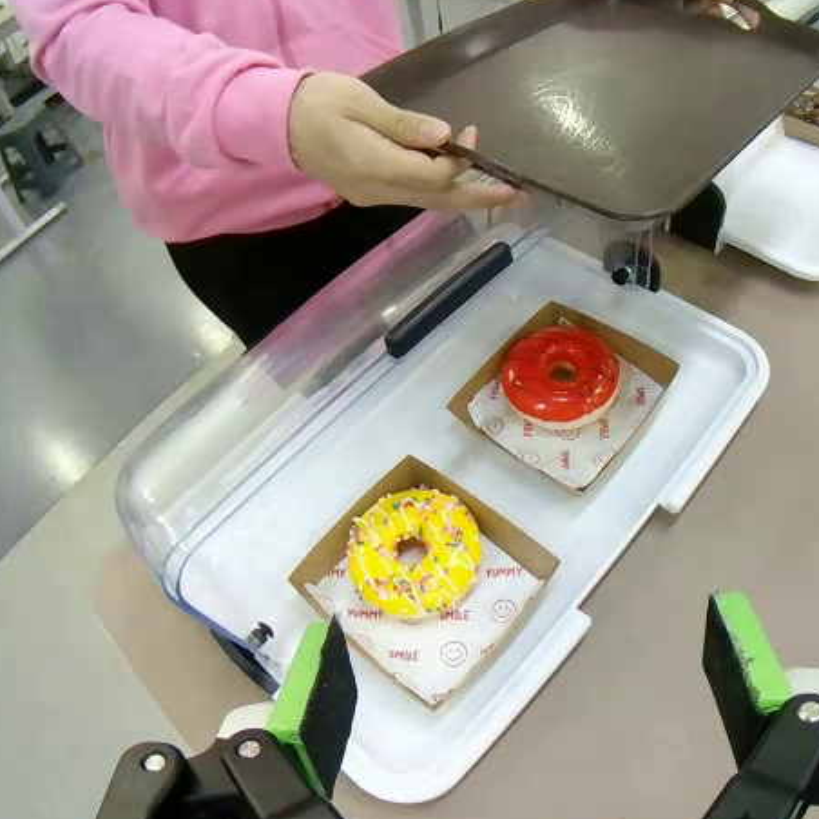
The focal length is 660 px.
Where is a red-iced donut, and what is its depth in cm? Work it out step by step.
Pixel: (558, 374)
Edges: (501, 377), (618, 377)
Span in the image = 618 − 501 = 117 px
Physical span ≈ 9.2 cm
Distance from the camera = focal length × physical span / span in the image = 660 × 9.2 / 117 = 51.9 cm
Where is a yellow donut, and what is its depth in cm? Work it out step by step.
Pixel: (430, 519)
Edges: (351, 570), (479, 538)
Span in the image = √((479 − 351)² + (570 − 538)²) = 132 px
Physical span ≈ 9.0 cm
Distance from the camera = focal length × physical span / span in the image = 660 × 9.0 / 132 = 45.0 cm
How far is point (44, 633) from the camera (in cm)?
131.5
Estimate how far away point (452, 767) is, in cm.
36.1
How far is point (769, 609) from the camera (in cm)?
43.1
